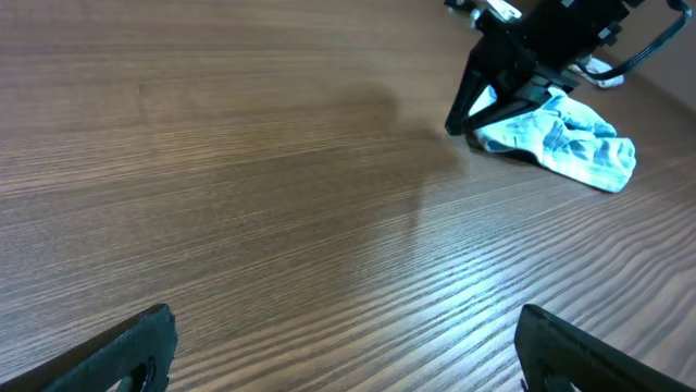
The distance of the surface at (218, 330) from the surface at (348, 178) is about 14.8 cm.
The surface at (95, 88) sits 26.5 cm from the camera.
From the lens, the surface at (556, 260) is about 29.4 cm away.
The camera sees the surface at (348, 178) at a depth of 28.4 cm.
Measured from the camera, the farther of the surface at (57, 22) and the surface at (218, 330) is the surface at (57, 22).
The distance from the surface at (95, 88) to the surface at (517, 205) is 36.6 cm.
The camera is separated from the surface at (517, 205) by 32.7 cm.
